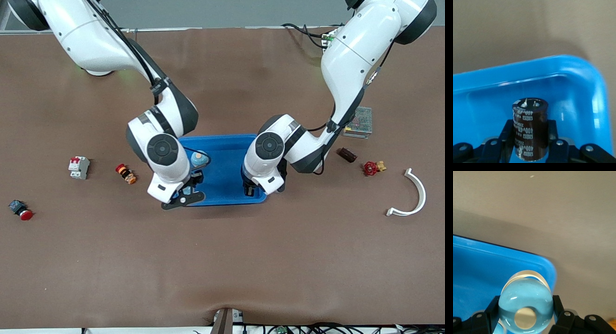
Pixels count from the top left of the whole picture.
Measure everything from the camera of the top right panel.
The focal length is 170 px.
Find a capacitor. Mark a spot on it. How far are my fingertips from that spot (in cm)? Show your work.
Where the fingertips would meet: at (530, 135), depth ≈ 16.4 cm
Capacitor: at (529, 126), depth ≈ 12.7 cm
Ahead = object depth - fingertip depth = 12.7 - 16.4 = -3.7 cm
Right of the fingertips ≈ 0.2 cm
Down from the fingertips ≈ -2.1 cm
Distance = √(ahead² + right² + down²) = √((-3.7)² + 0.2² + (-2.1)²) = 4.3 cm
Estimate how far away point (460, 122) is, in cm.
18.2
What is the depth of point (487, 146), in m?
0.11
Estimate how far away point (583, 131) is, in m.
0.18
